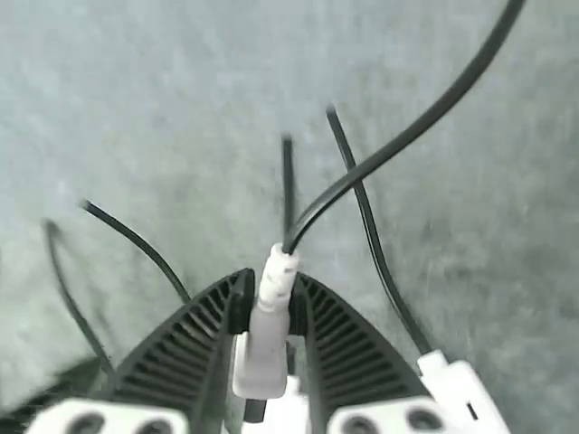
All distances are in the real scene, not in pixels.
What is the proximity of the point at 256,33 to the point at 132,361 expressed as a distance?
244mm

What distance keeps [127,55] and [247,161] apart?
146 mm

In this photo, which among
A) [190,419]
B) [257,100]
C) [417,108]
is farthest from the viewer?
[257,100]

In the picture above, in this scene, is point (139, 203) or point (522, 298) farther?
point (139, 203)

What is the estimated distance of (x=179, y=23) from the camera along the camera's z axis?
0.304 metres

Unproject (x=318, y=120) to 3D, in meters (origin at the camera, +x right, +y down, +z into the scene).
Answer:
(0.013, -0.058, 0.243)

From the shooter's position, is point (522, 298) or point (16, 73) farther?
point (16, 73)

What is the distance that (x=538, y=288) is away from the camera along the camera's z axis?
0.598ft

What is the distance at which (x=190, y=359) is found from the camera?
92 mm

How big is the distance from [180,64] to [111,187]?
10.0 cm

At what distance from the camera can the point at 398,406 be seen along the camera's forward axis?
0.249ft

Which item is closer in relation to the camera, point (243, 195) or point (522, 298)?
point (522, 298)

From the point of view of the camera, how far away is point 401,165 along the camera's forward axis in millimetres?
219

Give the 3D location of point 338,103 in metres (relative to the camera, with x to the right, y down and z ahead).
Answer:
(0.025, -0.068, 0.242)

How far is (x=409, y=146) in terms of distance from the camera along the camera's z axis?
220 millimetres

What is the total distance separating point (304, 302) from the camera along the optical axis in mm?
119

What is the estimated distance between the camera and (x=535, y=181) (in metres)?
0.194

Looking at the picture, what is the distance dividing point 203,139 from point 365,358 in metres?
0.209

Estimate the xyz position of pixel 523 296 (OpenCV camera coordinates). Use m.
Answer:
(0.101, 0.035, 0.184)

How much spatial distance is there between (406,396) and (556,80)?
0.626 feet

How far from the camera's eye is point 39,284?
28.5 cm

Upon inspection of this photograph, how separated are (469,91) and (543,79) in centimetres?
3.5

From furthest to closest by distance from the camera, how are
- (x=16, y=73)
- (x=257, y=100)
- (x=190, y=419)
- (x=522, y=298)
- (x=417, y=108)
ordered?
(x=16, y=73), (x=257, y=100), (x=417, y=108), (x=522, y=298), (x=190, y=419)
